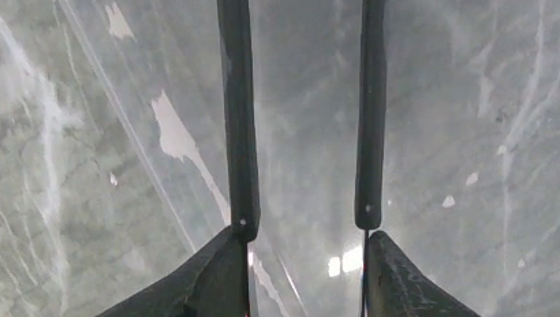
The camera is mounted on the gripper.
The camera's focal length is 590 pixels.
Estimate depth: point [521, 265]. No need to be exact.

197 mm

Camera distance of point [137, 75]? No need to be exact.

186 mm

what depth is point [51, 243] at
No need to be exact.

210 mm

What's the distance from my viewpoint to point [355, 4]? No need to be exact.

173 mm

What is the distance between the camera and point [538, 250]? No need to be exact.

195 mm

